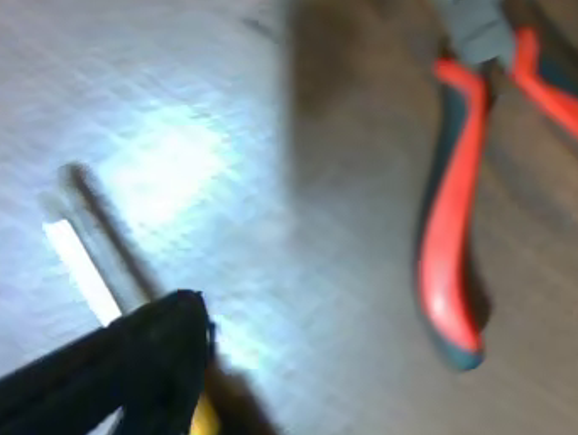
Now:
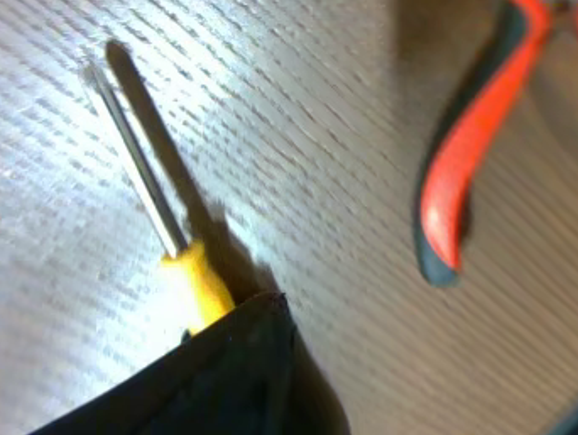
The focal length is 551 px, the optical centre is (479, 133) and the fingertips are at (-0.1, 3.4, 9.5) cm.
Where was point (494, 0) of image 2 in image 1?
[433, 85]
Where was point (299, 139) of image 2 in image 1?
[269, 237]
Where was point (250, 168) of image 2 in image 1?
[223, 269]
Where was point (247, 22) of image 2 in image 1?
[200, 132]
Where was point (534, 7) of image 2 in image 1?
[468, 81]
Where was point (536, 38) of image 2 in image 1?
[478, 108]
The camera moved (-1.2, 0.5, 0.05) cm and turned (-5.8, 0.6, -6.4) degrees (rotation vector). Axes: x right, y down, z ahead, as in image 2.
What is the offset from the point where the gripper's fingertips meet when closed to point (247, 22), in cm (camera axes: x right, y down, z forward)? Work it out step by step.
Same point in image 1: (200, 132)
Lens distortion: small
With the camera's turn undone = (200, 132) rotated by (5.8, -0.6, 6.4) degrees = (195, 44)
Parallax in x = 195 - 247 = -52 px
Pixels from centre = 195 - 479 = -284 px
Depth = (focal length * move right - pixels from centre * move ahead) / parallax = (551 * (-1.2) - (-284) * 0.05) / (-52) = (-661.2 - (-14.2)) / (-52) = -647 / (-52) = 12.4 cm
Right of the camera = (x - centre x) * depth / focal length = (247 - 479) * 12.4 / 551 = -5.2 cm
Down from the camera = (y - centre y) * depth / focal length = (22 - 133) * 12.4 / 551 = -2.5 cm
From the fingertips = (right, down, depth) - fingertips = (-5.2, -2.5, 12.4) - (-0.1, 3.4, 9.5) = (-5.1, -5.9, 2.9) cm
Is that point where the fingertips would close? no
